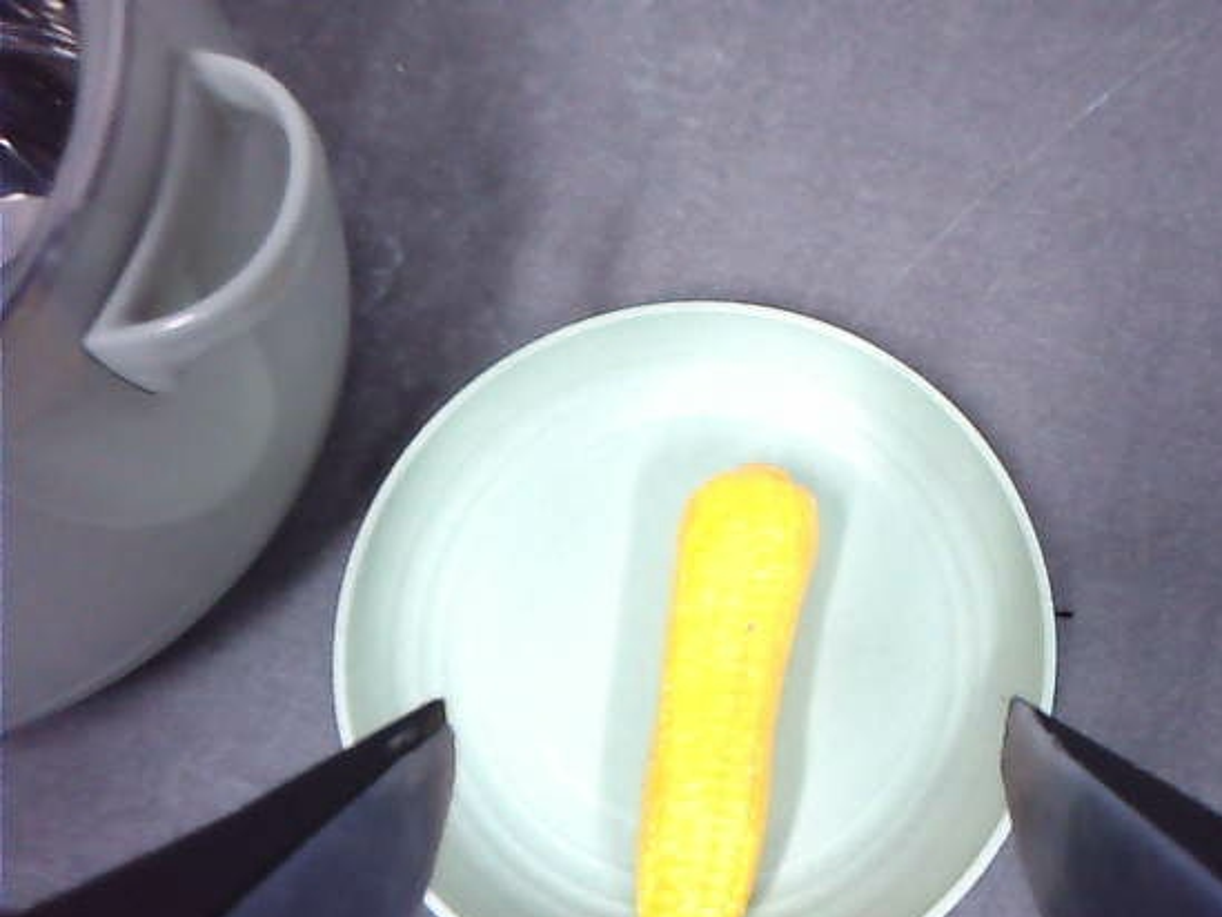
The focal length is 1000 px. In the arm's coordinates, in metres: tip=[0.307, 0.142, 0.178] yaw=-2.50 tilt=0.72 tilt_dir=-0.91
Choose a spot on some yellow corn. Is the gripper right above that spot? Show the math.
Yellow corn: pixel (726, 702)
Spot straight below the gripper: (730, 804)
Gap right in the image ≈ -0.002 m
Gap up in the image ≈ 0.025 m
Image right, in the arm's axes = (cos(yaw), sin(yaw)) = (cos(-2.50), sin(-2.50)) = (-0.801, -0.598)
Image up, in the arm's axes = (-sin(yaw), cos(yaw)) = (0.598, -0.801)
Move = gap right × image right + gap up × image up = -0.002 × (-0.801, -0.598) + 0.025 × (0.598, -0.801) = (0.017, -0.019) m
New position = tip + move = (0.307, 0.142) + (0.017, -0.019) = (0.324, 0.123) m
Distance to move = √(0.017² + (-0.019)²) = 0.025 m
Lined up (within 0.02 m)? 0.025 ≥ 0.02, so no
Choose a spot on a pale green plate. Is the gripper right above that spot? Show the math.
Pale green plate: pixel (490, 535)
Spot straight below the gripper: (730, 804)
Gap right in the image ≈ -0.076 m
Gap up in the image ≈ 0.082 m
Image right, in the arm's axes = (cos(yaw), sin(yaw)) = (cos(-2.50), sin(-2.50)) = (-0.801, -0.598)
Image up, in the arm's axes = (-sin(yaw), cos(yaw)) = (0.598, -0.801)
Move = gap right × image right + gap up × image up = -0.076 × (-0.801, -0.598) + 0.082 × (0.598, -0.801) = (0.110, -0.020) m
New position = tip + move = (0.307, 0.142) + (0.110, -0.020) = (0.417, 0.122) m
Distance to move = √(0.110² + (-0.020)²) = 0.112 m
Lined up (within 0.02 m)? 0.112 ≥ 0.02, so no
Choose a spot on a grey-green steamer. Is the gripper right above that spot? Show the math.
Grey-green steamer: pixel (156, 379)
Spot straight below the gripper: (730, 804)
Gap right in the image ≈ -0.126 m
Gap up in the image ≈ 0.083 m
Image right, in the arm's axes = (cos(yaw), sin(yaw)) = (cos(-2.50), sin(-2.50)) = (-0.801, -0.598)
Image up, in the arm's axes = (-sin(yaw), cos(yaw)) = (0.598, -0.801)
Move = gap right × image right + gap up × image up = -0.126 × (-0.801, -0.598) + 0.083 × (0.598, -0.801) = (0.151, 0.009) m
New position = tip + move = (0.307, 0.142) + (0.151, 0.009) = (0.458, 0.151) m
Distance to move = √(0.151² + 0.009²) = 0.151 m
Lined up (within 0.02 m)? 0.151 ≥ 0.02, so no
